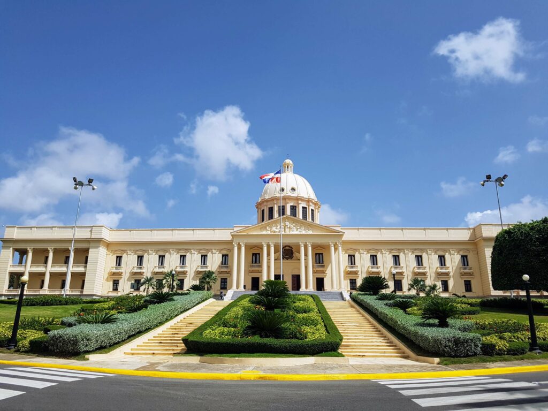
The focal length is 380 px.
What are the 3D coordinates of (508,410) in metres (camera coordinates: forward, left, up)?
(7.06, -4.32, -3.78)

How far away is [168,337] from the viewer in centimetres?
2130

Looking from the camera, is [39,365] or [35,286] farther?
[35,286]

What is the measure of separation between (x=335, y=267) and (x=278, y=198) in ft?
50.3

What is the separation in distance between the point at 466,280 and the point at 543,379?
43663 millimetres

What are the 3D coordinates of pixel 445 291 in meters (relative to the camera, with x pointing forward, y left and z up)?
(50.09, -22.48, -11.26)

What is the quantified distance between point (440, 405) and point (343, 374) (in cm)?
517

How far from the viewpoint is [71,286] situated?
174ft

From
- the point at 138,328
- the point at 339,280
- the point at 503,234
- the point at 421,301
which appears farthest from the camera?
the point at 339,280

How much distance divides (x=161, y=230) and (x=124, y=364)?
41.3m

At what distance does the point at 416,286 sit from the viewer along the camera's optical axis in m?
47.2

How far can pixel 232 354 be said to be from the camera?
16094 millimetres

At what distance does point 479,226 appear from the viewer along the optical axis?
51.4 m

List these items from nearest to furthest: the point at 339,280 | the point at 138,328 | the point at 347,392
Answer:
the point at 347,392, the point at 138,328, the point at 339,280

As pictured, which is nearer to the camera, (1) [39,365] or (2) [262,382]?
(2) [262,382]

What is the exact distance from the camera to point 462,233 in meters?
52.7

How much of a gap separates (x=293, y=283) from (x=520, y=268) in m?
26.7

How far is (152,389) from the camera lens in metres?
9.28

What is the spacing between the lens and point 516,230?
35.1 meters

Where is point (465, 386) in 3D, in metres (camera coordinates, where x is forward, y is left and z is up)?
(9.61, -4.82, -4.56)

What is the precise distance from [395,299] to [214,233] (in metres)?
30.6

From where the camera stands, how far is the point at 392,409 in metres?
7.49

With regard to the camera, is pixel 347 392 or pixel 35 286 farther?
pixel 35 286
